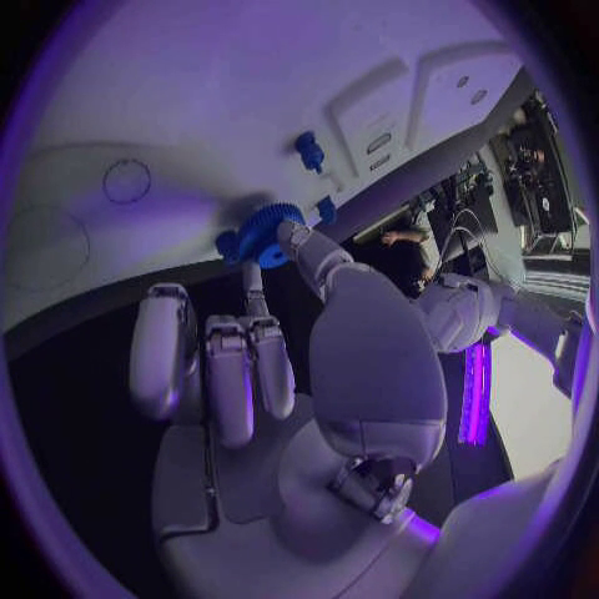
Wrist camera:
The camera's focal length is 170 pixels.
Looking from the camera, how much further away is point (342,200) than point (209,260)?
~46 mm.

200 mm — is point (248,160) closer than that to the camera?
Yes.

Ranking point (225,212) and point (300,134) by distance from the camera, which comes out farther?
Point (225,212).

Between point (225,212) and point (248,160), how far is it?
~44 mm.

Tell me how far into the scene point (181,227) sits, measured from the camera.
~99 mm.

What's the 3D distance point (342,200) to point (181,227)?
~204 mm.

